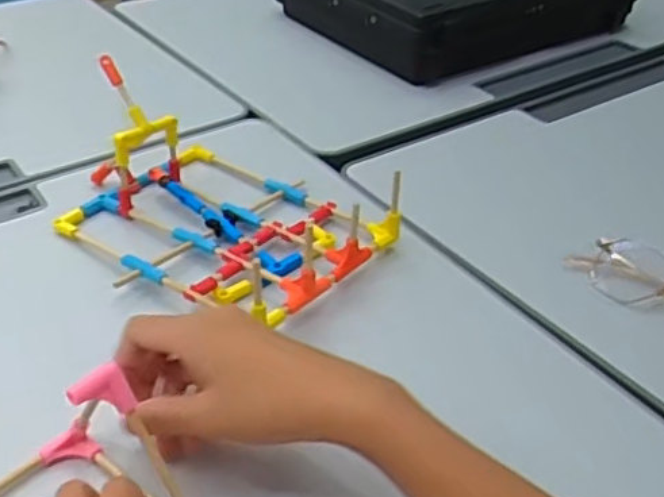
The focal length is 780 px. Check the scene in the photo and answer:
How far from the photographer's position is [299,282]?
0.512 meters

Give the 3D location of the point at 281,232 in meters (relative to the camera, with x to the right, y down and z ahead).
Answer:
(-0.038, -0.012, 0.583)

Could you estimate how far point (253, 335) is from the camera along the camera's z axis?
387 millimetres

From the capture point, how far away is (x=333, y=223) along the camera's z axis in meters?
0.607

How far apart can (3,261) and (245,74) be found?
0.505m

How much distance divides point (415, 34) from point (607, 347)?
35.5 cm

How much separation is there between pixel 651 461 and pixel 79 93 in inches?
24.98

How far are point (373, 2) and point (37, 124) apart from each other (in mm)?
375

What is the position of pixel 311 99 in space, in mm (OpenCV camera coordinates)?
(-25, -186, 960)

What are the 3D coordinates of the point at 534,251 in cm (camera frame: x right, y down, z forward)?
(18.3, 0.3, 71.4)

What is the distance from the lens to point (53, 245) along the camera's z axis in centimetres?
57.7

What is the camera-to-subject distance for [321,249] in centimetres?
56.5

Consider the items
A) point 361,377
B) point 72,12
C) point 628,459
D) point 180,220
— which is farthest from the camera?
point 72,12

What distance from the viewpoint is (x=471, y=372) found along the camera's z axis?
1.645 ft

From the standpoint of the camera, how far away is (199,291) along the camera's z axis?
1.694 feet

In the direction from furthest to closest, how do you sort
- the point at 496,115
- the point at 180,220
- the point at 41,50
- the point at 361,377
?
the point at 41,50, the point at 496,115, the point at 180,220, the point at 361,377

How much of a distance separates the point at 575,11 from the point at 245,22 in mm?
409

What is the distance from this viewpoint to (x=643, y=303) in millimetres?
549

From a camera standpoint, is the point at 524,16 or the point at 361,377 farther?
the point at 524,16

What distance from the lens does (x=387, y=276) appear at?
0.566m

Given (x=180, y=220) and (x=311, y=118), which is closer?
(x=180, y=220)

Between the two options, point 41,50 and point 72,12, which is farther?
point 72,12

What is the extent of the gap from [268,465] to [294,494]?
0.025 metres
